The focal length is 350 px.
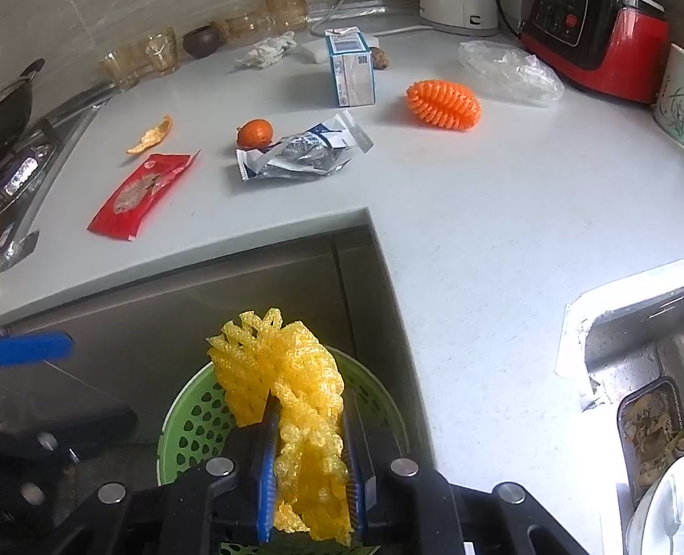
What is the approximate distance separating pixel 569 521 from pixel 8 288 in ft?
1.828

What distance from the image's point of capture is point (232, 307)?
34.9cm

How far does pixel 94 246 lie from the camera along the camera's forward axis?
0.281 m

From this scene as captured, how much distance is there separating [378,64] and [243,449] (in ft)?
1.495

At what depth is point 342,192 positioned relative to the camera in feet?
0.887

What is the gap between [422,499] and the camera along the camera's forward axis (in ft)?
0.202

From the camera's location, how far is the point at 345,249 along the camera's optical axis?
306 mm

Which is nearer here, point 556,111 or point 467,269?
point 467,269

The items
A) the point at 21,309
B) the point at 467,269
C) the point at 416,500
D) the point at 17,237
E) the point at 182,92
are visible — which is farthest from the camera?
the point at 182,92

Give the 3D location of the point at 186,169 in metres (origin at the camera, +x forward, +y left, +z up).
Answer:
(0.318, 0.153, 0.112)

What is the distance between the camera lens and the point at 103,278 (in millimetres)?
259

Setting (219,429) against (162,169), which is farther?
(219,429)

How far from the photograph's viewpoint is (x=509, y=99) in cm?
34.3

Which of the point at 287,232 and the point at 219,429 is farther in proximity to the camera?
the point at 219,429

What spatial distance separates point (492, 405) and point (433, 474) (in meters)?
0.119

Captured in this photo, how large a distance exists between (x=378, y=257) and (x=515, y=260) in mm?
95

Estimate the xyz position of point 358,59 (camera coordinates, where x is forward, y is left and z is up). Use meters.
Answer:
(0.301, -0.021, 0.217)

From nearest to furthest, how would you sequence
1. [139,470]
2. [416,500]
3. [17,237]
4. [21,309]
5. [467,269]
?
[416,500]
[467,269]
[21,309]
[17,237]
[139,470]

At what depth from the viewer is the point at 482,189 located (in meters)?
0.260

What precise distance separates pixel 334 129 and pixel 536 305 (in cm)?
22.0

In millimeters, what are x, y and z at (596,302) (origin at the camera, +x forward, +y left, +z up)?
(196, -176, -12)

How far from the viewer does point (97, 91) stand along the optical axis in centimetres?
57.3

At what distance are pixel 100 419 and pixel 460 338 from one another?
18.9 cm
